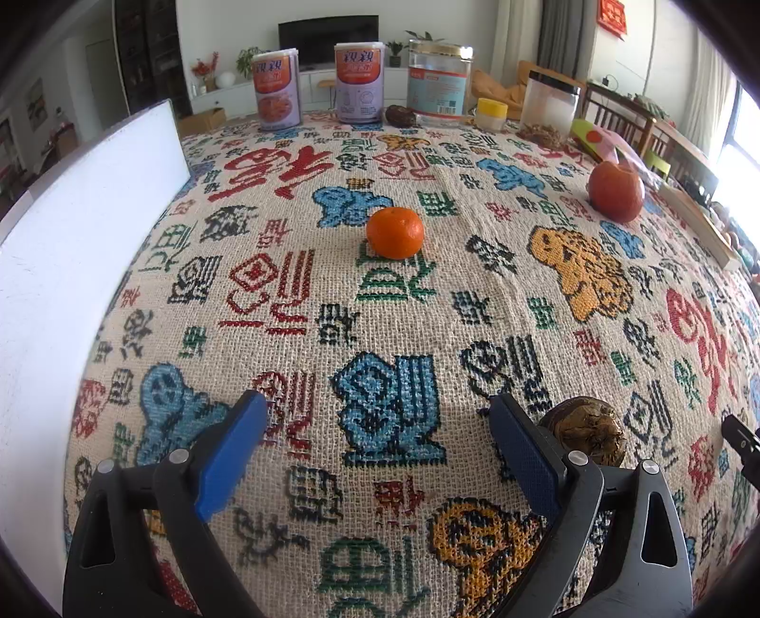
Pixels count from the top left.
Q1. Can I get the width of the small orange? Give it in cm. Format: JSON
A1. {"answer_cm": 3.2}

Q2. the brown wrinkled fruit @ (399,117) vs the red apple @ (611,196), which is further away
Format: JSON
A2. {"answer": "brown wrinkled fruit"}

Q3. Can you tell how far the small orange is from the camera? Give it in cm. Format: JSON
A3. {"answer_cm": 15.3}

